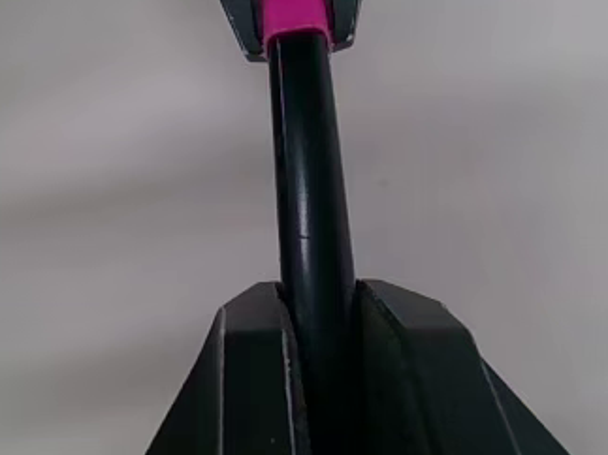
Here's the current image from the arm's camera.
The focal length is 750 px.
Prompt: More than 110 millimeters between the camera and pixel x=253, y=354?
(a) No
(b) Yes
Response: (a)

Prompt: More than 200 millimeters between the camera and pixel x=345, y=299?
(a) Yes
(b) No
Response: (b)

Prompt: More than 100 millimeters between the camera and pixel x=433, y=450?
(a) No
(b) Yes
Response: (a)

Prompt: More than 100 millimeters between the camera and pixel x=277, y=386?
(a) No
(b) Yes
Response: (a)

